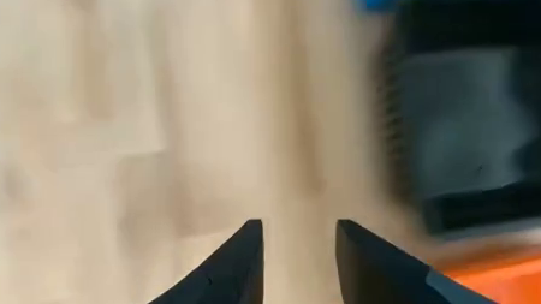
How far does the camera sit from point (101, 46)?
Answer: About 350mm.
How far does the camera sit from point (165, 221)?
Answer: About 344mm.
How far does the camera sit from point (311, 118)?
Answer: About 376mm.
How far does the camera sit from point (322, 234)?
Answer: About 368mm.
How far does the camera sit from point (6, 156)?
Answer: About 328mm.
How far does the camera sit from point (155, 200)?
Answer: About 345mm.
